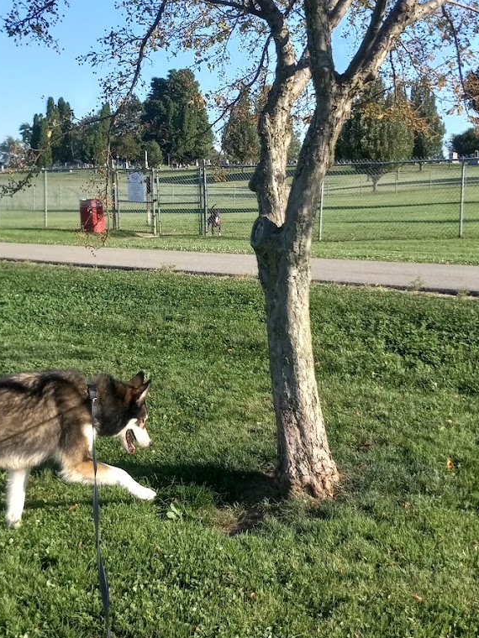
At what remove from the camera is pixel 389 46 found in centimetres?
533

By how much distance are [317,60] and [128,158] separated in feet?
6.89

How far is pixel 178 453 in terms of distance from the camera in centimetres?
669

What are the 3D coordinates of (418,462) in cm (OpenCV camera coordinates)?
(144, 116, 619)

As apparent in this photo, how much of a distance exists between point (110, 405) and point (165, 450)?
0.99 metres

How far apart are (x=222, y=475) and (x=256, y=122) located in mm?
3484

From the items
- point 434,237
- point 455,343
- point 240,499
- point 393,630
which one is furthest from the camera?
point 434,237

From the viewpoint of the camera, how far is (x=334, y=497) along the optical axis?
18.7ft

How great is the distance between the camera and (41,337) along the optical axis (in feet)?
35.3

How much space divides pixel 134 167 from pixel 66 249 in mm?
11903

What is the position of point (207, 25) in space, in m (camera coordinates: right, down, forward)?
(-0.32, -2.92, 7.54)

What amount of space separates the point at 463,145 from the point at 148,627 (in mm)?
52658

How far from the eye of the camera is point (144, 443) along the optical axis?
20.5 feet

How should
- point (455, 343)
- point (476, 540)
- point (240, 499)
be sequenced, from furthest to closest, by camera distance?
point (455, 343), point (240, 499), point (476, 540)

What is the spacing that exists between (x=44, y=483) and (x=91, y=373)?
2.83 meters

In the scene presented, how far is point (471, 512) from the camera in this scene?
5.32 meters

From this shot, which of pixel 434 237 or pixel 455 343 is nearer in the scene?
pixel 455 343

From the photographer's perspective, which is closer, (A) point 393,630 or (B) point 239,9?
(A) point 393,630

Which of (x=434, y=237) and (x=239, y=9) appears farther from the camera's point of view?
(x=434, y=237)

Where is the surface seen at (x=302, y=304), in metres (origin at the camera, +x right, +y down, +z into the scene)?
(0.47, -0.11, 5.68)

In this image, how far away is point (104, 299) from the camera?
41.1 ft

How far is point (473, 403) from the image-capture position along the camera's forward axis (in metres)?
7.57

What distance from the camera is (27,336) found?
10.8m
